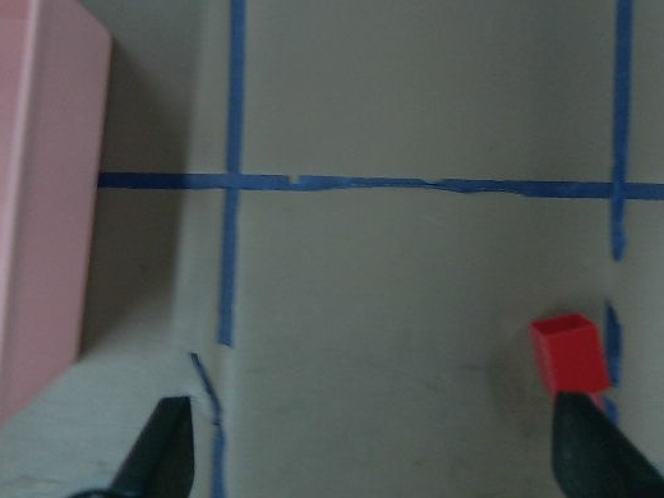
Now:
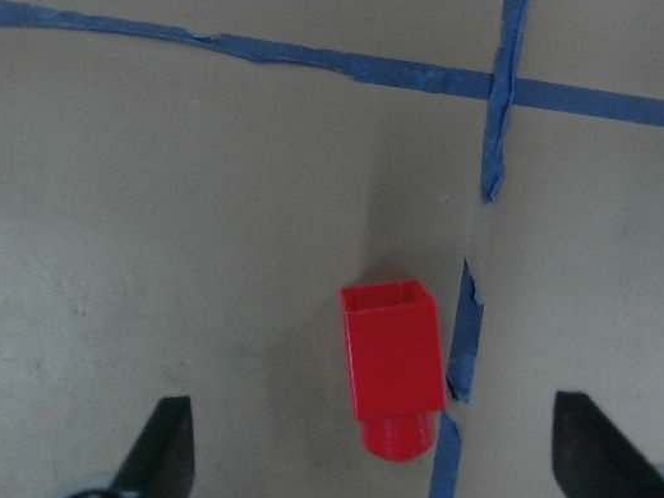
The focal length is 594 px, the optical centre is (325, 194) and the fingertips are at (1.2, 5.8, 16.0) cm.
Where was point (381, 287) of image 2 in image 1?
[557, 320]
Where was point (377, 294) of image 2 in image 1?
[555, 324]
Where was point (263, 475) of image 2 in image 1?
[493, 443]
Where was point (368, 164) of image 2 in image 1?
[539, 245]
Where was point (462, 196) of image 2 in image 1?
[601, 258]
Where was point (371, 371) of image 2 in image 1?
[562, 370]
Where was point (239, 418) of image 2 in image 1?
[474, 408]
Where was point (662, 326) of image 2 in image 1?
out of view
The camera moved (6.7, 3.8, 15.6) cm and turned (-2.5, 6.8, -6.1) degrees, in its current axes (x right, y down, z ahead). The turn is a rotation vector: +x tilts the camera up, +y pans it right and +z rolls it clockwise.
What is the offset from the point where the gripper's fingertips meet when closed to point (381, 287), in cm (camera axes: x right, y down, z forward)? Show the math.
Same point in image 1: (557, 320)
Lens distortion: small
Without the rotation = (557, 320) rotated by (2.5, -6.8, 6.1) degrees = (465, 308)
Disparity in x = 465 - 381 = 84 px
Pixels from centre = 465 - 325 = 140 px
Depth = (focal length * move right - pixels from centre * move ahead) / disparity = (594 * 6.7 - 140 * 15.6) / 84 = (3979.8 - 2184) / 84 = 1795.8 / 84 = 21.4 cm
Right of the camera = (x - centre x) * depth / focal length = (381 - 325) * 21.4 / 594 = 2.0 cm
Down from the camera = (y - centre y) * depth / focal length = (287 - 194) * 21.4 / 594 = 3.4 cm
Offset = (right, down, depth) - fingertips = (2.0, 3.4, 21.4) - (1.2, 5.8, 16.0) = (0.8, -2.4, 5.4) cm
If I closed now, would that point be between the fingertips? no
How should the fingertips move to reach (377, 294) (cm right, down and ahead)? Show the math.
Same point in image 1: (555, 324)
Lens distortion: small
Without the rotation = (555, 324) rotated by (2.5, -6.8, 6.1) degrees = (463, 312)
Disparity in x = 463 - 377 = 86 px
Pixels from centre = 463 - 325 = 138 px
Depth = (focal length * move right - pixels from centre * move ahead) / disparity = (594 * 6.7 - 138 * 15.6) / 86 = (3979.8 - 2152.8) / 86 = 1827 / 86 = 21.2 cm
Right of the camera = (x - centre x) * depth / focal length = (377 - 325) * 21.2 / 594 = 1.9 cm
Down from the camera = (y - centre y) * depth / focal length = (294 - 194) * 21.2 / 594 = 3.6 cm
Offset = (right, down, depth) - fingertips = (1.9, 3.6, 21.2) - (1.2, 5.8, 16.0) = (0.7, -2.2, 5.2) cm
If I closed now, would that point be between the fingertips? no
